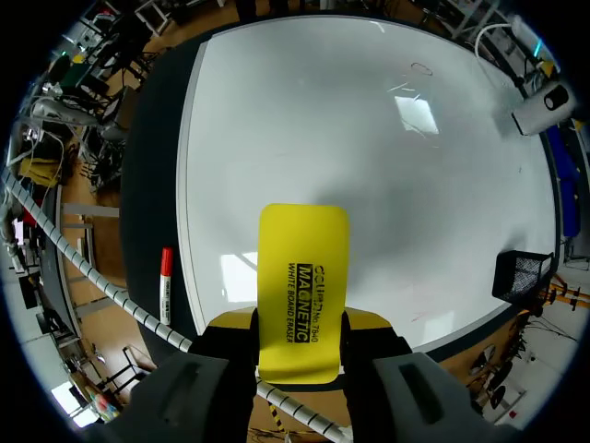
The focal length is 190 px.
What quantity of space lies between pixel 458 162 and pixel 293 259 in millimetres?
257

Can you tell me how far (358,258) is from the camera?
195 mm

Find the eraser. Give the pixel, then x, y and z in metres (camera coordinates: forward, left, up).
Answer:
(302, 278), at (0.093, -0.001, -0.026)

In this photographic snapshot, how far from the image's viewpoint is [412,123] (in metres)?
0.191

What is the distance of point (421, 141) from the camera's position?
0.190m

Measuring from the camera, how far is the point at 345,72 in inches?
7.76

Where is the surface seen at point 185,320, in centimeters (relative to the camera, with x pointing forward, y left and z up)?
(21.4, 15.9, -13.2)

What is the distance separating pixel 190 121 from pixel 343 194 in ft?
0.744

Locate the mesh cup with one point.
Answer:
(522, 273)

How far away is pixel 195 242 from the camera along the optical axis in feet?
0.678

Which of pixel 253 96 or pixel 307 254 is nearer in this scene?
pixel 307 254

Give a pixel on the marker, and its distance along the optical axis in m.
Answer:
(166, 283), 0.207 m

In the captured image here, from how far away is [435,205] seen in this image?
189 millimetres

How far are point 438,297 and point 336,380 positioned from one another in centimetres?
17.5

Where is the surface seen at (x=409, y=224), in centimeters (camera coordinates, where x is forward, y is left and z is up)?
(19.2, -12.2, 0.1)

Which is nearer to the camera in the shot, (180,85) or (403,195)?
(403,195)

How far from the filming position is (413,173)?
191 millimetres

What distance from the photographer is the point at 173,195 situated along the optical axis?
0.213 meters

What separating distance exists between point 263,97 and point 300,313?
239mm
